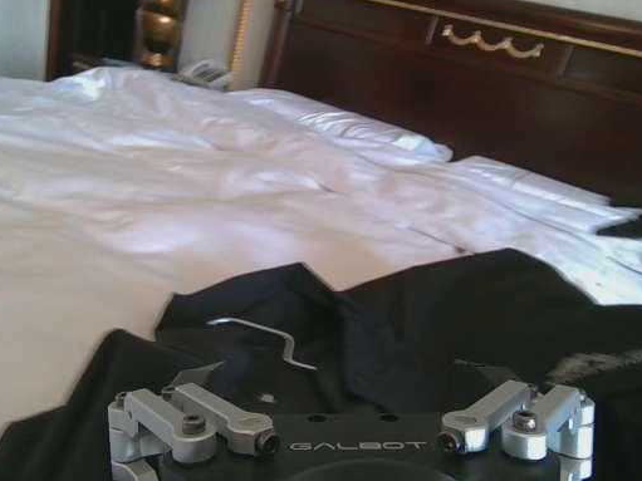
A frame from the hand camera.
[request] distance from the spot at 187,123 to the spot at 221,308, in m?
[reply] 0.877 meters
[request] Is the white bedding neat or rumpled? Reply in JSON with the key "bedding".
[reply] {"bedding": "rumpled"}
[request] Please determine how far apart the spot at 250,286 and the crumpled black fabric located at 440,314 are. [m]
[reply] 0.178 meters
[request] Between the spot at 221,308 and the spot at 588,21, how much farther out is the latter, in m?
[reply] 1.176 meters
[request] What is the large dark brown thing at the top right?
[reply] A wooden headboard
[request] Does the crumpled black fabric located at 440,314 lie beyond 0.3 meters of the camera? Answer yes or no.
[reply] yes
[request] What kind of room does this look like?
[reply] It looks like a bedroom or hotel room.
